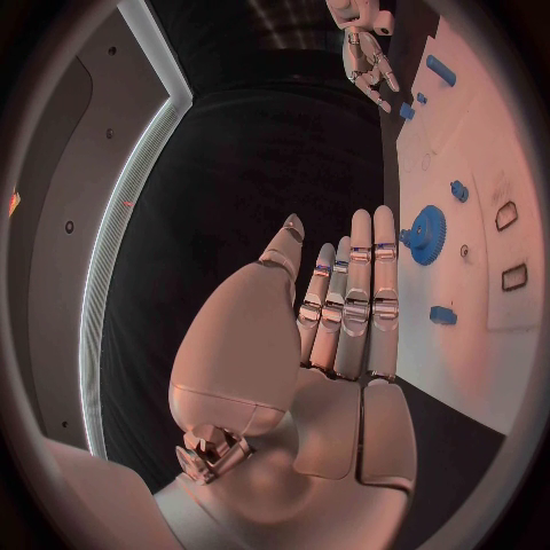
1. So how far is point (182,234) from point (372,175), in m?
0.934
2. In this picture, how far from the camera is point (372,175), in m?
0.575
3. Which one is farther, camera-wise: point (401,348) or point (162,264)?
point (162,264)
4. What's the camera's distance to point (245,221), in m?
0.643
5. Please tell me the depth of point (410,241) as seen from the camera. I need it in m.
0.162
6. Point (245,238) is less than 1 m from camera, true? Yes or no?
Yes.
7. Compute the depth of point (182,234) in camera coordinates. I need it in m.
0.694
